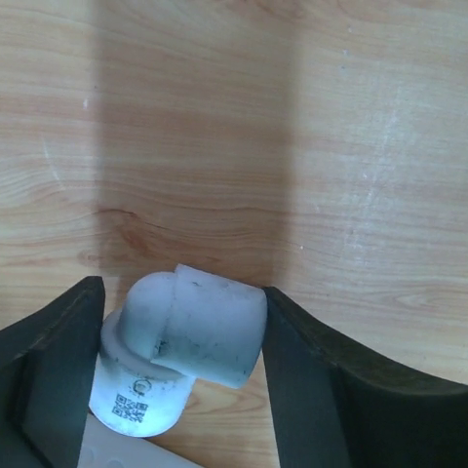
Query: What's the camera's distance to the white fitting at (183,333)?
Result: 12.1cm
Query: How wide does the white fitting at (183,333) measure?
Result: 4.6cm
